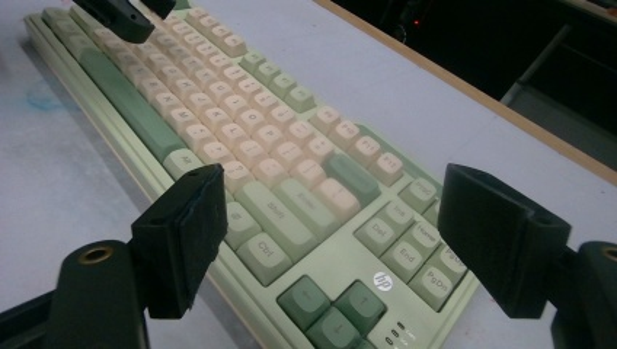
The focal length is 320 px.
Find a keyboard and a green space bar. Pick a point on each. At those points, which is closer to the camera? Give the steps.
Keyboard: at (336, 274), depth ≈ 15.9 cm
Green space bar: at (162, 141), depth ≈ 18.4 cm
Compare the depths: 15.9 < 18.4
Closer to the camera: keyboard
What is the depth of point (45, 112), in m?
0.214
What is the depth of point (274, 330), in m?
0.135
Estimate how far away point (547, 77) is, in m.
1.341
